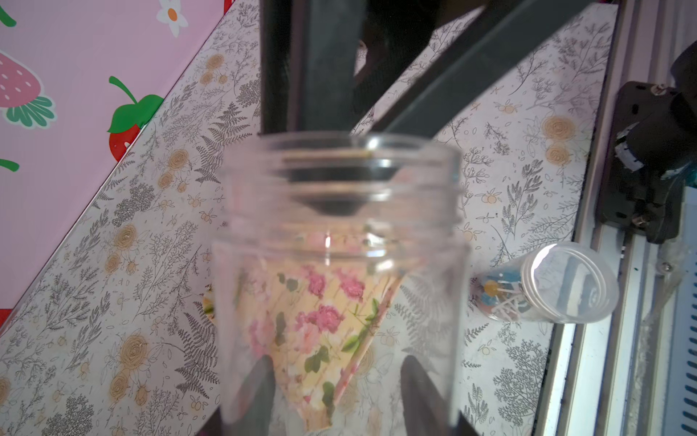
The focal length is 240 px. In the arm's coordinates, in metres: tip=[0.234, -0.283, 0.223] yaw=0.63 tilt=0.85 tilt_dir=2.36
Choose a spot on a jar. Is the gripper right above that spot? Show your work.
Jar: at (339, 282)
Where the gripper would land: (371, 337)
Offset right in the picture ~ 0.011 m, after correcting for the viewing angle (in raw pixels, the point is left of the landing spot)
Offset up in the picture ~ 0.020 m
Picture right, in the arm's axes = (cos(yaw), sin(yaw)) = (cos(0.63), sin(0.63)) = (0.808, 0.589)
Picture up, in the arm's axes = (-sin(yaw), cos(yaw)) = (-0.589, 0.808)
Move = offset right * picture right + offset up * picture up = 0.011 * (0.808, 0.589) + 0.020 * (-0.589, 0.808) = (-0.003, 0.023) m
Goal = tip + move = (0.234, -0.283) + (-0.003, 0.023) = (0.231, -0.260) m
Distance to move = sqrt((-0.003)**2 + 0.023**2) = 0.023 m
Lined up (within 0.02 m)? 0.023 >= 0.02, so no
